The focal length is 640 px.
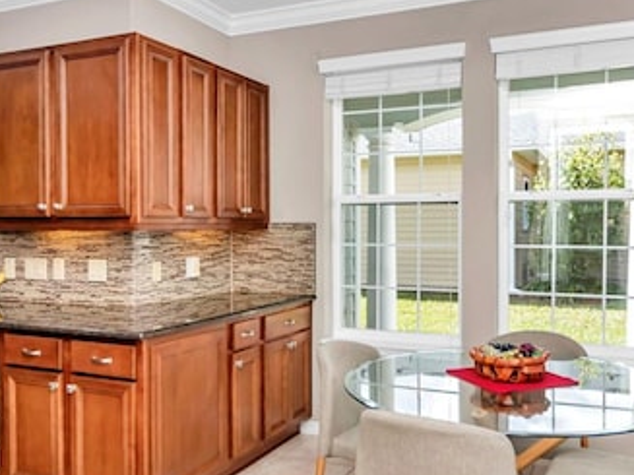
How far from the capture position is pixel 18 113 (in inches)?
140

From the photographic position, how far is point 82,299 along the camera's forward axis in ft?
12.3

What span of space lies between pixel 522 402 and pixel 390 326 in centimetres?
193

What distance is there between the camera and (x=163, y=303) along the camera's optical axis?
12.4ft

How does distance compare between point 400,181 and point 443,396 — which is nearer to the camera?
point 443,396

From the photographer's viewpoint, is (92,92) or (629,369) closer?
(629,369)

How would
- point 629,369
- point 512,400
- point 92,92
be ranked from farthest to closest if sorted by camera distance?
point 92,92, point 629,369, point 512,400

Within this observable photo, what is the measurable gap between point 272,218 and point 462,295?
1.39 m

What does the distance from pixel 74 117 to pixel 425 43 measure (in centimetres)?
201

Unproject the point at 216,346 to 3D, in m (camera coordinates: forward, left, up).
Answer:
(3.33, 0.51, -0.56)

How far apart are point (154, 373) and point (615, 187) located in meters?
2.57

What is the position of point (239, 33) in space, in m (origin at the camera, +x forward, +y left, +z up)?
(4.40, 0.51, 1.36)

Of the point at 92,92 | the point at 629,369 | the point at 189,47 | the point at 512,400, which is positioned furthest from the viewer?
the point at 189,47

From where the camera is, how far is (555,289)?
3.55 m

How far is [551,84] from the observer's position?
141 inches

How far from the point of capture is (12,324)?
311cm

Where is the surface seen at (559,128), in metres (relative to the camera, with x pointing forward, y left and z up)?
(3.56, -1.37, 0.61)

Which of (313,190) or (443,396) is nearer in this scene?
(443,396)

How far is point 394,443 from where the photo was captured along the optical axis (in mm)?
1785

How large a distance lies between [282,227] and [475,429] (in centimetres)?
276

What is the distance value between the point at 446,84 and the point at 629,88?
3.28ft

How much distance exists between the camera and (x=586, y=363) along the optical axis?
9.04 feet

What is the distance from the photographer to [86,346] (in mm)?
2963
